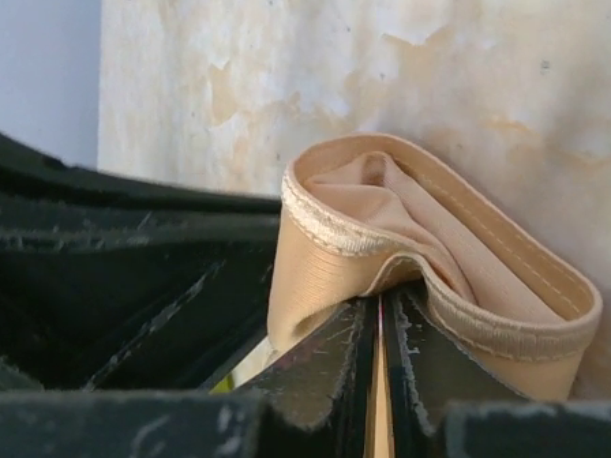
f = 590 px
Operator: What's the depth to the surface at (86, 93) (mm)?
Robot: The estimated depth of the surface at (86, 93) from the camera is 640 mm.
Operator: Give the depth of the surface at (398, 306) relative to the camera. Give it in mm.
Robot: Looking through the camera, the surface at (398, 306) is about 114 mm away.
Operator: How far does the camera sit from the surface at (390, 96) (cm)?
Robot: Relative to the camera, the surface at (390, 96) sits at a depth of 15.5 cm.
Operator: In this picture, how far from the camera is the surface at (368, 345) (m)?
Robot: Along the camera's viewing axis, the surface at (368, 345) is 0.099 m out.
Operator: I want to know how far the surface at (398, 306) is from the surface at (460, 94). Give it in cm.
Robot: Straight-line distance, the surface at (398, 306) to the surface at (460, 94): 5.2 cm.
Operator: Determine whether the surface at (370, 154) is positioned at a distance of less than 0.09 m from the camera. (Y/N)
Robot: N
